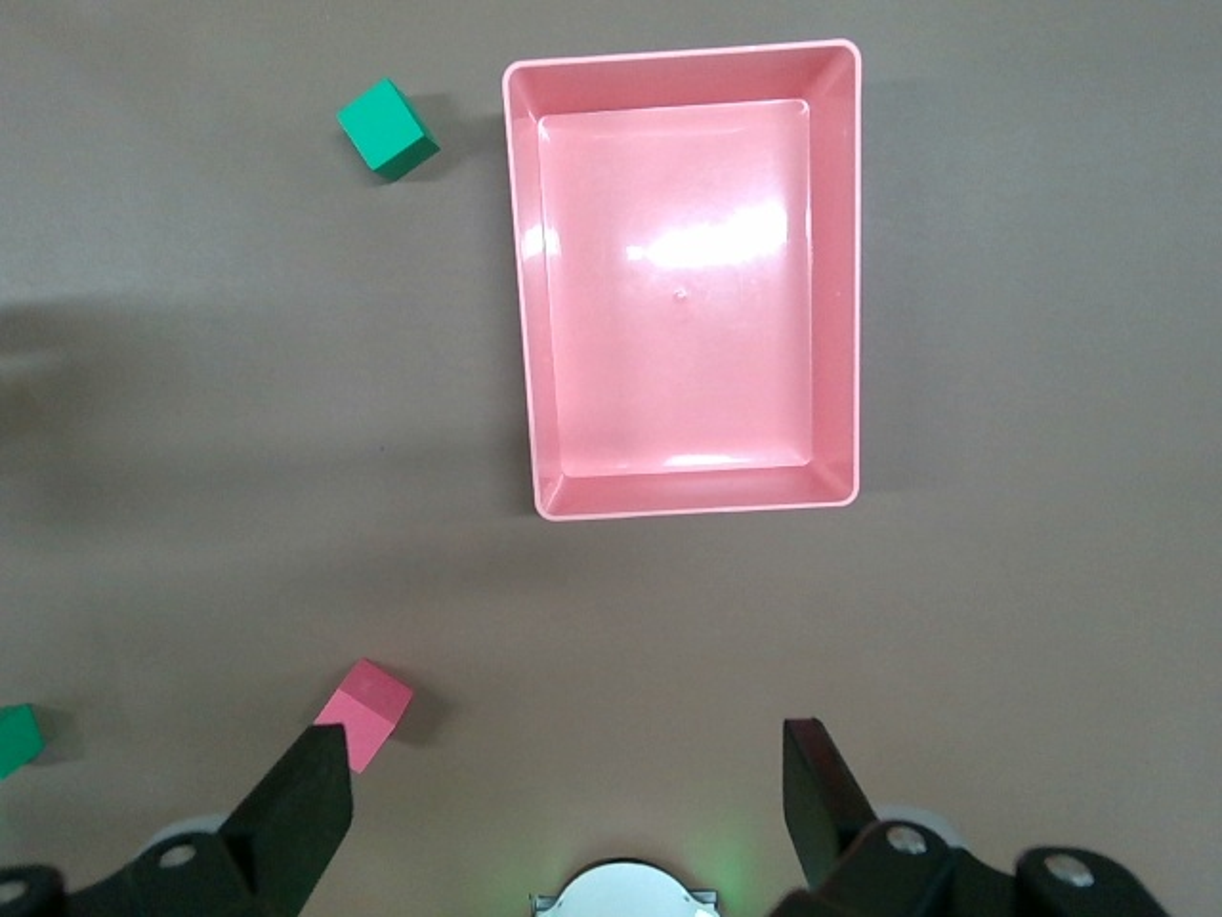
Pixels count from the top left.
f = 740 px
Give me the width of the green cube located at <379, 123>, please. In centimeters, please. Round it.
5 cm
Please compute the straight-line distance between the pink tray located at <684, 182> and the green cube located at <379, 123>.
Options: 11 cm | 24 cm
24 cm
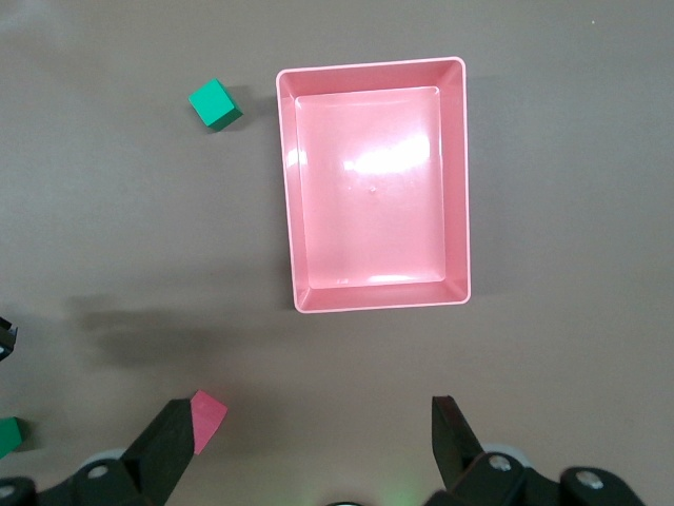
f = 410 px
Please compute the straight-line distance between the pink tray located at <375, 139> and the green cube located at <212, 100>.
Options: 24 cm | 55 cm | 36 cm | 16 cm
24 cm
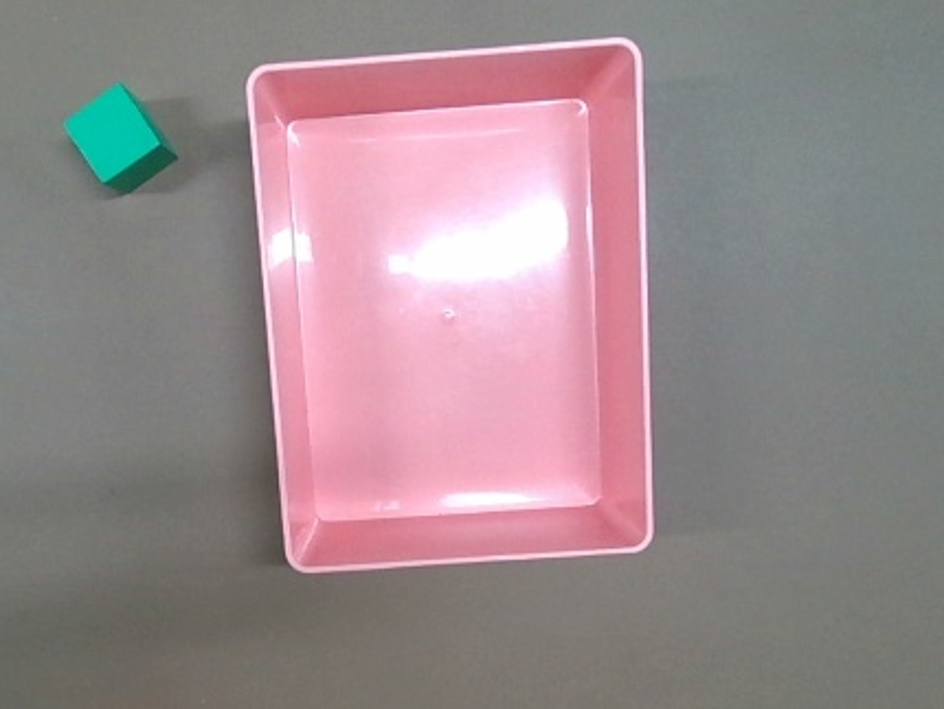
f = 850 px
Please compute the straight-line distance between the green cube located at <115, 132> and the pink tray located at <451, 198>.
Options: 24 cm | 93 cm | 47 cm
24 cm
